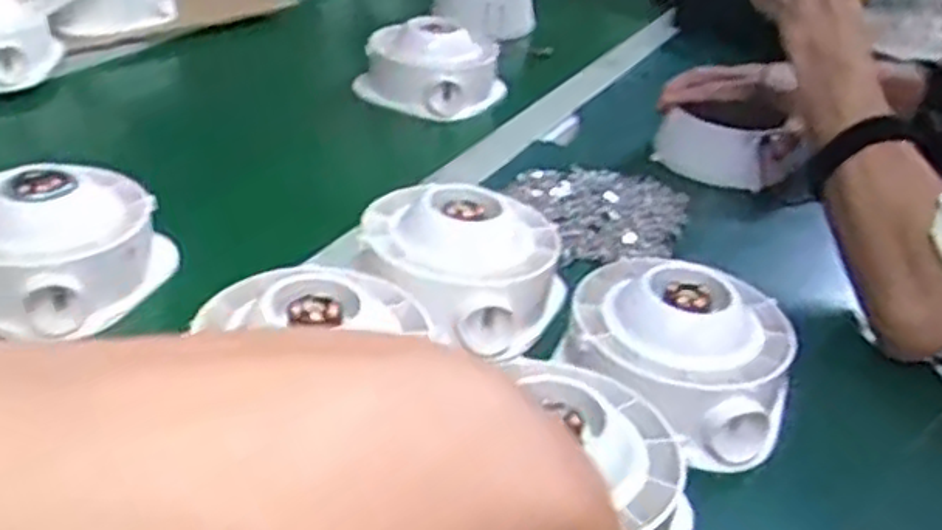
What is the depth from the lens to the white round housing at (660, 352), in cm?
55.0
